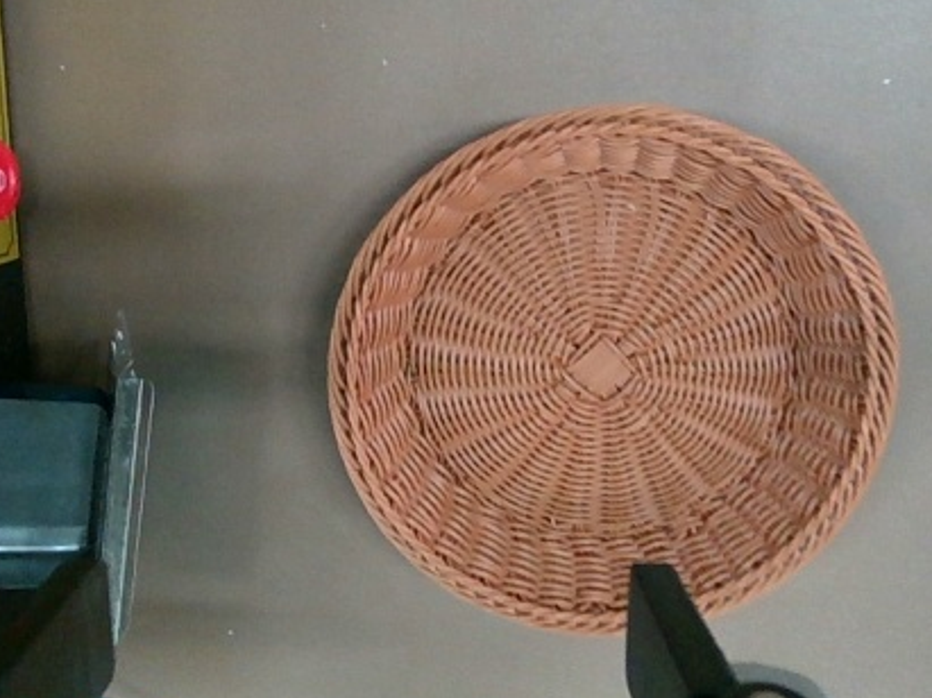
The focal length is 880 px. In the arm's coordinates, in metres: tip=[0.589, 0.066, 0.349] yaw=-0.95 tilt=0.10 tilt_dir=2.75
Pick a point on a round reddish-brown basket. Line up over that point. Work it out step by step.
Round reddish-brown basket: at (615, 363)
Where the gripper would land: (466, 258)
Offset right in the picture ≈ 0.084 m
Offset up in the picture ≈ -0.059 m
Picture right, in the arm's axes = (cos(yaw), sin(yaw)) = (cos(-0.95), sin(-0.95)) = (0.582, -0.813)
Picture up, in the arm's axes = (-sin(yaw), cos(yaw)) = (0.813, 0.582)
Move = offset right * picture right + offset up * picture up = 0.084 * (0.582, -0.813) + (-0.059) * (0.813, 0.582) = (0.001, -0.103) m
Goal = tip + move = (0.589, 0.066) + (0.001, -0.103) = (0.590, -0.037) m
Length of the move = sqrt(0.001^2 + (-0.103)^2) = 0.103 m
Already lined up (within 0.02 m)? 0.103 >= 0.02, so no
